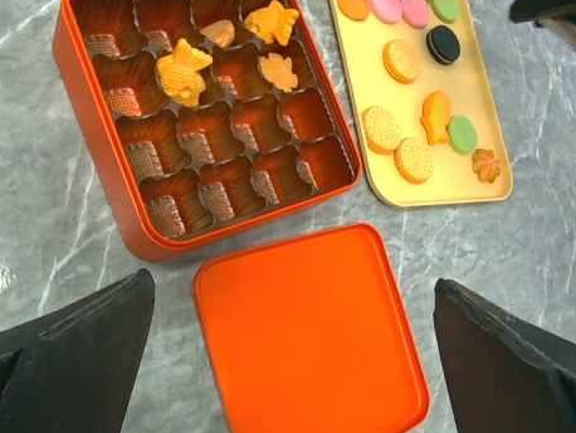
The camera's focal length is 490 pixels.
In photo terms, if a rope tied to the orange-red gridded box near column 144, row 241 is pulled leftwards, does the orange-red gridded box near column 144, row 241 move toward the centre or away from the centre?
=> away from the centre
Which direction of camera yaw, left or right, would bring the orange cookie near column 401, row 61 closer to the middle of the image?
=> right
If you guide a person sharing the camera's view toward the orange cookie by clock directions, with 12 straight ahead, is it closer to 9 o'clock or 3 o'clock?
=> 3 o'clock
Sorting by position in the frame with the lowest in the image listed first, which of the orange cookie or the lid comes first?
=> the lid
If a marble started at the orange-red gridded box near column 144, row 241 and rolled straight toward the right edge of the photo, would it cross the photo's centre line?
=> yes
